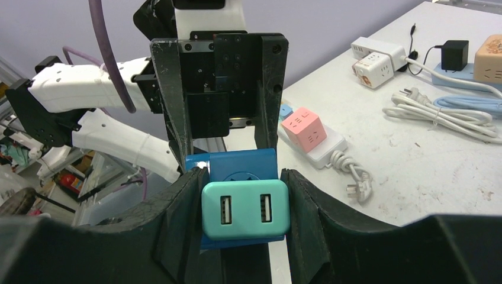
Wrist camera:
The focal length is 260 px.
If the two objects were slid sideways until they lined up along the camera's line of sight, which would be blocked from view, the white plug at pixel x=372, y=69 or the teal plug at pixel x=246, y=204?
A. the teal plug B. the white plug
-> B.
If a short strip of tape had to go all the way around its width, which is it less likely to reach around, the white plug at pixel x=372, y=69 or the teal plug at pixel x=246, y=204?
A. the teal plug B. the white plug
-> B.
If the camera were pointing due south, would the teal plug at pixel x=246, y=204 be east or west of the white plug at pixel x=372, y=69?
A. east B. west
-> A.
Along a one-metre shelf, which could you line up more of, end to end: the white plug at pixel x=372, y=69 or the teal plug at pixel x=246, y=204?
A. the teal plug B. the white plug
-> A.
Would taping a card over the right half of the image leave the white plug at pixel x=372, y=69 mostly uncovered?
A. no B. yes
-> A.
